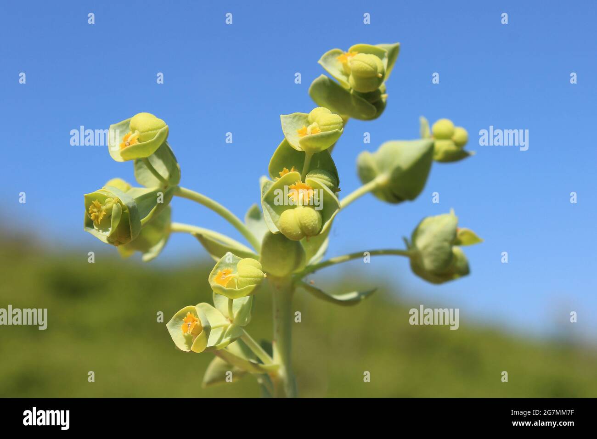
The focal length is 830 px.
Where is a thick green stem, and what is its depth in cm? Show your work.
Position in the image: (282, 335)
Endpoints: (281, 278), (286, 396)
Span in pixels = sqrt((286 - 281)^2 + (396 - 278)^2) = 118 px
True span ≈ 1.5 cm
Depth = focal length * true span / span in pixels = 830 * 1.5 / 118 = 10.6 cm
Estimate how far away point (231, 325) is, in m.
0.09
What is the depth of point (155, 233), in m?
0.11
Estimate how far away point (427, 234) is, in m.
0.11
